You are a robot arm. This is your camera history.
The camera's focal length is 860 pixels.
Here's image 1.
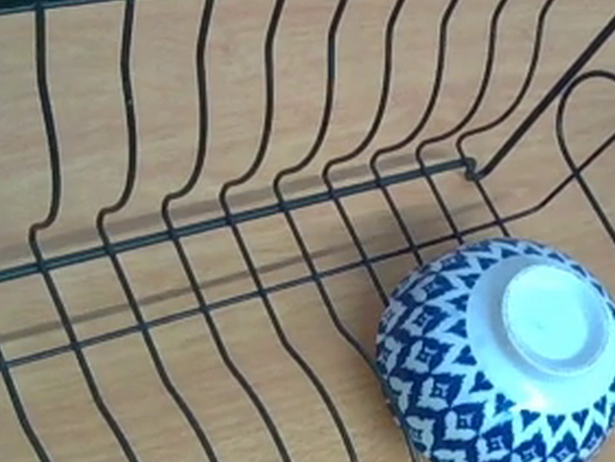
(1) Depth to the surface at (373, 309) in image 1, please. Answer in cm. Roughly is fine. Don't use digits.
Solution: forty centimetres
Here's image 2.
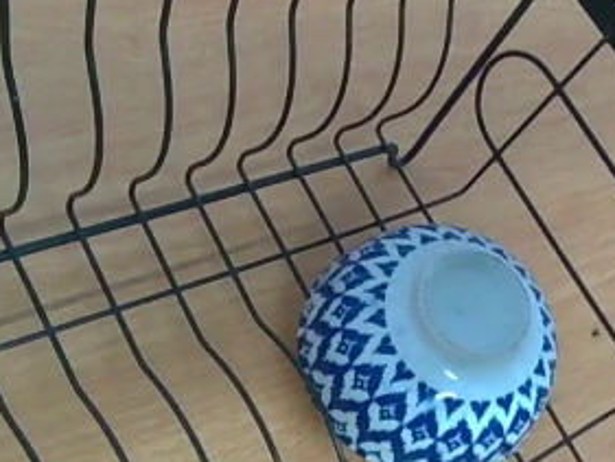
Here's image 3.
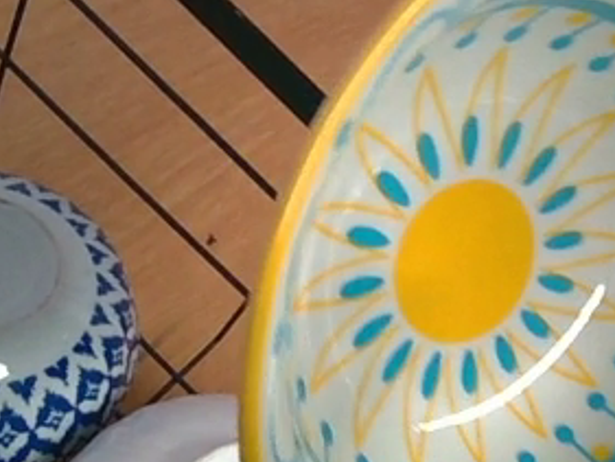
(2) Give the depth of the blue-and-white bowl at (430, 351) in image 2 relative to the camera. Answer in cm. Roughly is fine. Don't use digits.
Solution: thirty-three centimetres
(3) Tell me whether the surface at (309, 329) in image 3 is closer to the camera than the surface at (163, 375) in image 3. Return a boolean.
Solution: true
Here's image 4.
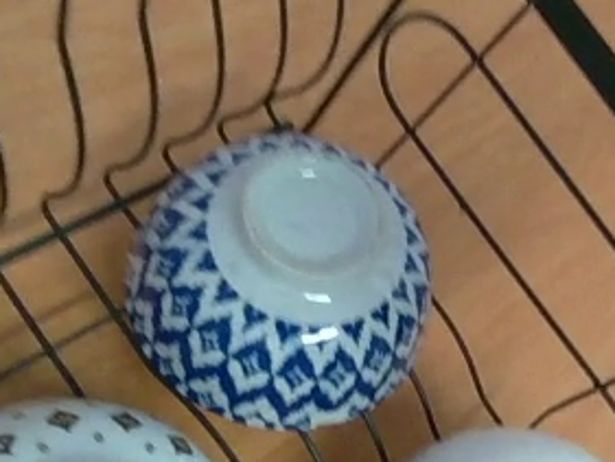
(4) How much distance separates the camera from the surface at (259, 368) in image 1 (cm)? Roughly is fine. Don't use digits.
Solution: thirty-seven centimetres
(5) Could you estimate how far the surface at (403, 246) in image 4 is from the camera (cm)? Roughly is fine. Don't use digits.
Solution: thirty-one centimetres
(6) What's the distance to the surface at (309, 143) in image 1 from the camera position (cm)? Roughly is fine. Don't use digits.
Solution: forty-four centimetres
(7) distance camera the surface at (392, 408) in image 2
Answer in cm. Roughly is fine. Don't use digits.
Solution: thirty-three centimetres
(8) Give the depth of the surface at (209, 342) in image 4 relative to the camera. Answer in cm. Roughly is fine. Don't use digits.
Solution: twenty-nine centimetres
